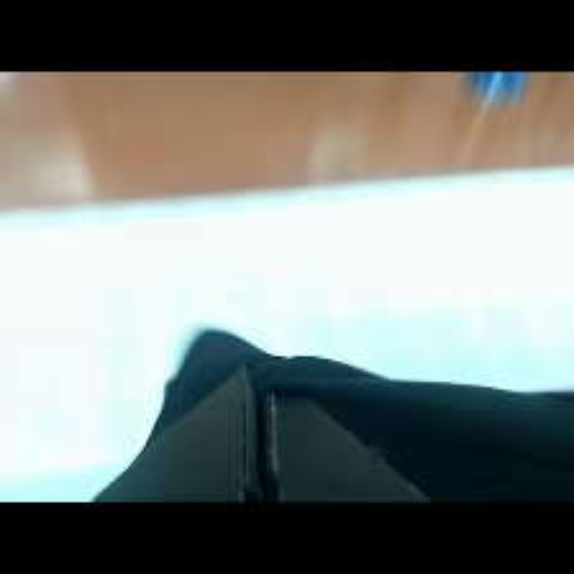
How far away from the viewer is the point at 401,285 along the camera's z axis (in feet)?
2.57

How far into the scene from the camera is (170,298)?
756mm

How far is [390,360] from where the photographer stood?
0.72 m

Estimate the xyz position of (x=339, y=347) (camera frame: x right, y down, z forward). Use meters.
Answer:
(0.085, 0.059, 0.728)

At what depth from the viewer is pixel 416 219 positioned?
33.42 inches

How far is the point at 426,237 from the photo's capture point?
0.83 m

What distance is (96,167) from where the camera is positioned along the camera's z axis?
81.3cm

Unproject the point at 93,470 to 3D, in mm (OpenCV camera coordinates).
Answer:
(-177, 176, 625)

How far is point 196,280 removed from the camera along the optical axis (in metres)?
0.77

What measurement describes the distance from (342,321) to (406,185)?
0.847ft

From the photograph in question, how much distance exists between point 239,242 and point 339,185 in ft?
0.58

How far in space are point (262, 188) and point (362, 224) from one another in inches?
5.89

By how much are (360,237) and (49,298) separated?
1.327 ft

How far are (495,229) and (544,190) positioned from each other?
116mm

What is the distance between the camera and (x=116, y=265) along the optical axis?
78.0 cm

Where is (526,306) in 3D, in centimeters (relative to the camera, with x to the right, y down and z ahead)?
(32.6, 1.2, 77.5)

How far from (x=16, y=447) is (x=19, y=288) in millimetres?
207

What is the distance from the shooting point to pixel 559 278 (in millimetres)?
801
